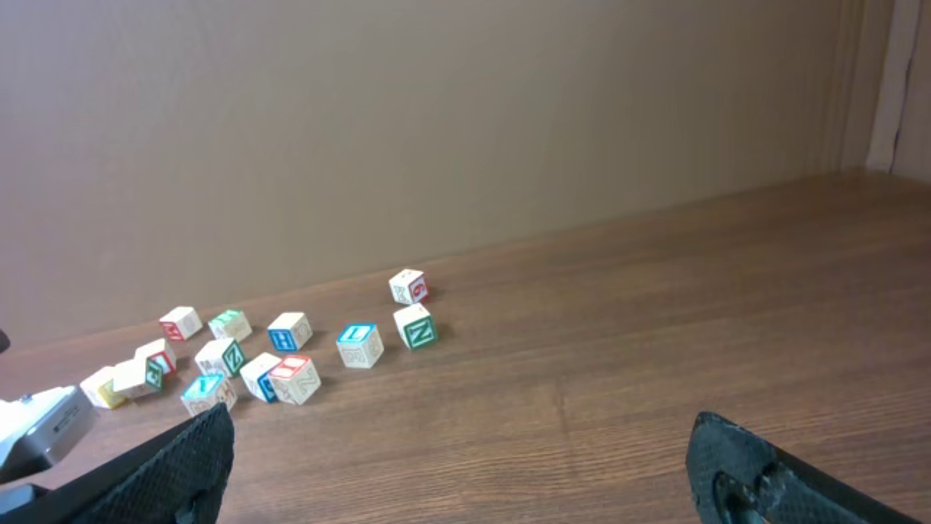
Query: How far do I need to slide sideways to line up with the pale wooden cube @ (208, 392)?
Result: Left: 22.4 cm.
Query: Fingertips to the airplane cube @ (288, 329): how far?
Result: Approx. 43.4 cm.
Query: How far forward must the end effector still travel before its fingertips draw level with the pale wooden cube @ (208, 392)?
Result: Approx. 25.4 cm.
